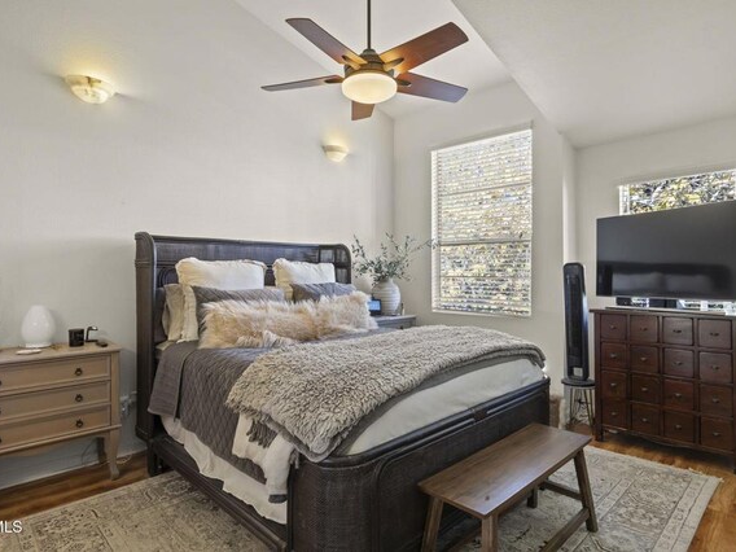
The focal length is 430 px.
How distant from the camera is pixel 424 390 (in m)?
1.81

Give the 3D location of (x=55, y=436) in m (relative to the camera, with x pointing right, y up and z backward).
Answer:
(-1.78, -0.91, -2.51)

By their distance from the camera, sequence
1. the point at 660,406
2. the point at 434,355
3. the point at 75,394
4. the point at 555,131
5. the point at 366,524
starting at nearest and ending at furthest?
the point at 366,524 < the point at 434,355 < the point at 75,394 < the point at 660,406 < the point at 555,131

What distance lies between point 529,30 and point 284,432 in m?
2.40

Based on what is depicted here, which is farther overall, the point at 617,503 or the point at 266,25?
the point at 266,25

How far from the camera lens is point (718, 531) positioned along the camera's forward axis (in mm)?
2075

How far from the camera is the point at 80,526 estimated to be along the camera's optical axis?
2223 mm

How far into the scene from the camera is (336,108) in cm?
454

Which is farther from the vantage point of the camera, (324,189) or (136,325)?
(324,189)

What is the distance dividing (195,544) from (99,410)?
111 centimetres

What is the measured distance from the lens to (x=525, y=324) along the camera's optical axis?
4034 mm

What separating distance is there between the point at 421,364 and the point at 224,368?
38.0 inches

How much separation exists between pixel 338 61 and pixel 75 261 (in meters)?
2.18

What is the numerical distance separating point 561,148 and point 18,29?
4.03 metres

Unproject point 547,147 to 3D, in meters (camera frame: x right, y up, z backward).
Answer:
(1.63, 1.17, -3.87)

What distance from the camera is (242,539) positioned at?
2.06m

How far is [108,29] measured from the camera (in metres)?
3.07

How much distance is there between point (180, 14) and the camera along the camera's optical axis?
3.45 m

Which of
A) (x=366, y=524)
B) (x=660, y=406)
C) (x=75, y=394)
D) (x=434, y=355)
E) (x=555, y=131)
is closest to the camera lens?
(x=366, y=524)

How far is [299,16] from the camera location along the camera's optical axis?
378 centimetres

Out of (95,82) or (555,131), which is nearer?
(95,82)

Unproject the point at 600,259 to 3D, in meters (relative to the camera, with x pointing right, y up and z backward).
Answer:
(1.93, 0.13, -3.52)

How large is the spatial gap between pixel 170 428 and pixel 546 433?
216cm
